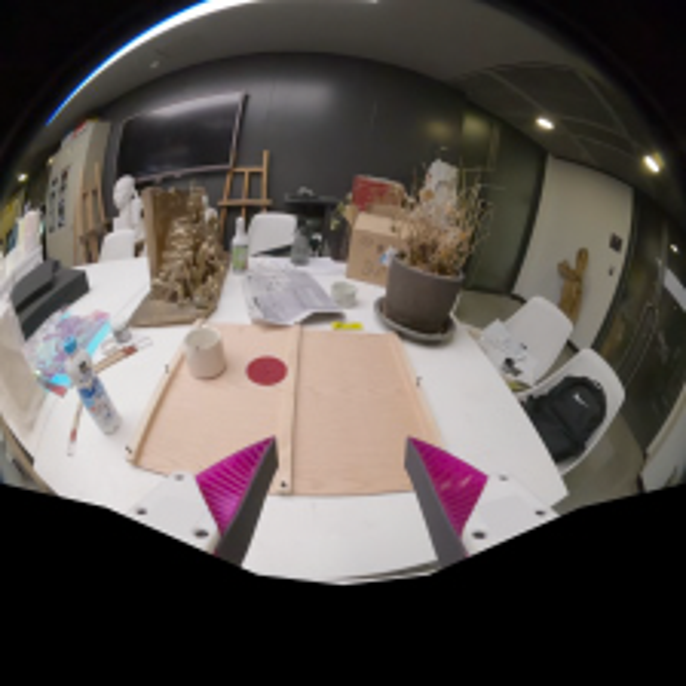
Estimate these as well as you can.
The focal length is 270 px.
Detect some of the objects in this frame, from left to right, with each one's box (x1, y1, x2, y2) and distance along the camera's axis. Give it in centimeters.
- brown relief sculpture: [132, 187, 227, 328], 64.4 cm
- wooden board: [135, 325, 441, 496], 51.8 cm
- white ceramic cup: [184, 328, 227, 380], 47.5 cm
- newspaper: [242, 270, 343, 325], 85.1 cm
- red circle: [245, 358, 288, 386], 56.7 cm
- white chair: [248, 211, 297, 257], 176.0 cm
- white ceramic cup: [331, 282, 358, 306], 90.0 cm
- cardboard box: [346, 211, 404, 285], 96.6 cm
- gray plant pot: [383, 257, 466, 334], 71.4 cm
- white chair: [505, 297, 573, 383], 124.2 cm

